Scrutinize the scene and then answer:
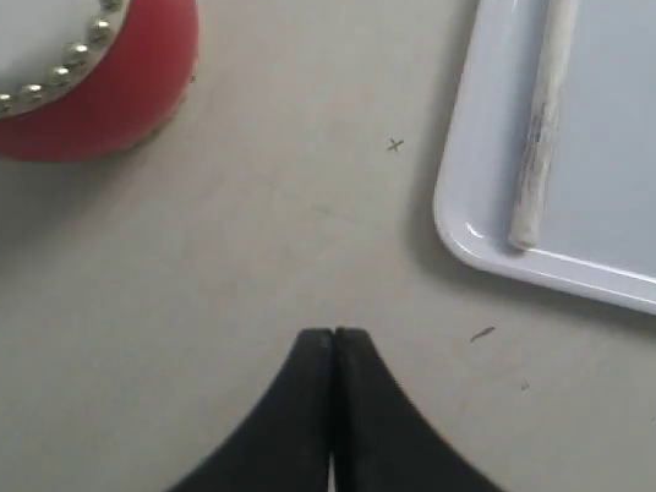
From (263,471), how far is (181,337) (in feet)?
0.859

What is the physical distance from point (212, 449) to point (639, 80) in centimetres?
29.2

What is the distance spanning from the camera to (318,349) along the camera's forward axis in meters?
0.105

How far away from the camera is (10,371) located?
328mm

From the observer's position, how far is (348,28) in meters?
0.321

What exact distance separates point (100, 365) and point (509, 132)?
0.247m

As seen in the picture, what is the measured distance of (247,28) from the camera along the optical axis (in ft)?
1.065

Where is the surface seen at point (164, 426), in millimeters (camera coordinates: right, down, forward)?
(-85, 93, 322)

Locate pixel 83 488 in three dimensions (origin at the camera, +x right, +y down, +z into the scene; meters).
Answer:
(-0.126, 0.125, 0.324)

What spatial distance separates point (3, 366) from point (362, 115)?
23.3cm

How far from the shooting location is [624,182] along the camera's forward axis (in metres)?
0.308

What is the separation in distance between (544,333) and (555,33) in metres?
0.156

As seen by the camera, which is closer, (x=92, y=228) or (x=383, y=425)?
(x=383, y=425)

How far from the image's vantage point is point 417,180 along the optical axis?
0.316 metres

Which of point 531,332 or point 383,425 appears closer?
point 383,425

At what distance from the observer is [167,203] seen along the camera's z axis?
12.81 inches

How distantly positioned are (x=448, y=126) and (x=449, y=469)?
0.263 m

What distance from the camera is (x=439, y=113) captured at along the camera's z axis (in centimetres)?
31.6

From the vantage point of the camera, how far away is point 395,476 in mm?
71

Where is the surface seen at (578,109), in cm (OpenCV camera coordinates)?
(13.0, -7.1, 31.1)

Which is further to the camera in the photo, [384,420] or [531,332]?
[531,332]
